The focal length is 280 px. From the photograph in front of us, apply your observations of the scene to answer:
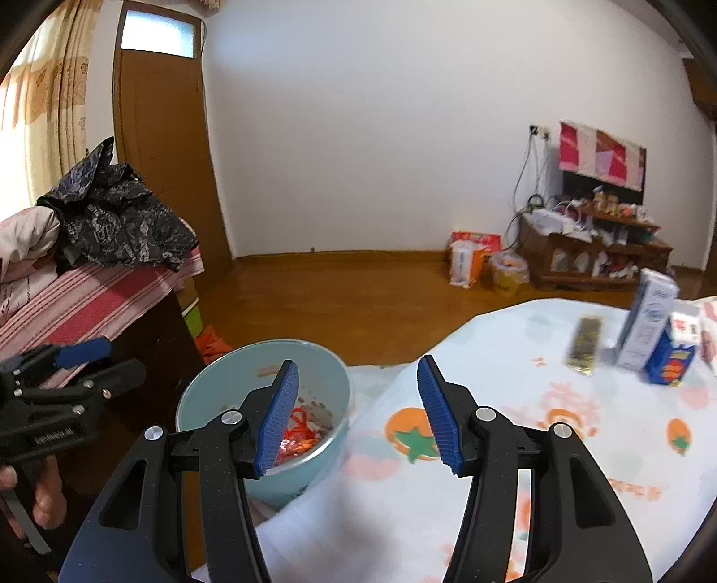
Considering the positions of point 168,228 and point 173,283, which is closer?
point 168,228

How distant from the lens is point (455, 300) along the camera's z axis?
154.8 centimetres

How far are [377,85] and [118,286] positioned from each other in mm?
1872

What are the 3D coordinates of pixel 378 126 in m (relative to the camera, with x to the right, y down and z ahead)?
(0.164, -1.150, 1.649)

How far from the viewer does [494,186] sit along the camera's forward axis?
1.683 metres

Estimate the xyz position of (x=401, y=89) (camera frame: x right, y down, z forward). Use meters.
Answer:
(0.316, -1.386, 1.476)

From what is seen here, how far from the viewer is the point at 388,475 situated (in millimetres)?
190

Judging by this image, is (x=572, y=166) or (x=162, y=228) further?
(x=572, y=166)

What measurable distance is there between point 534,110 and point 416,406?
214.3 centimetres

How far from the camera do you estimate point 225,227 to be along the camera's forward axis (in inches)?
86.57

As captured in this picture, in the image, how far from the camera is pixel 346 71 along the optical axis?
1.457 meters

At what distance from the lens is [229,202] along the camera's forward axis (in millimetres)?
2122

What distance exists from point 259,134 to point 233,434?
2.246m

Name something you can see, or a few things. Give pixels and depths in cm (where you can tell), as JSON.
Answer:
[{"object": "small blue box", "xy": [671, 363]}, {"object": "bin", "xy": [224, 385], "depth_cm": 36.4}, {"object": "dark flat packet", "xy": [585, 345], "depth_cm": 27.0}, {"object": "tall white carton", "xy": [645, 322]}, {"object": "white tablecloth", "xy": [516, 341], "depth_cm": 31.5}]

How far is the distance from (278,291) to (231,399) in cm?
152.7

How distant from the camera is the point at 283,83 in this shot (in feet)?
5.085

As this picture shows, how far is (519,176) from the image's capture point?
1.595 meters

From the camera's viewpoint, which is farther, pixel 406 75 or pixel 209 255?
pixel 209 255
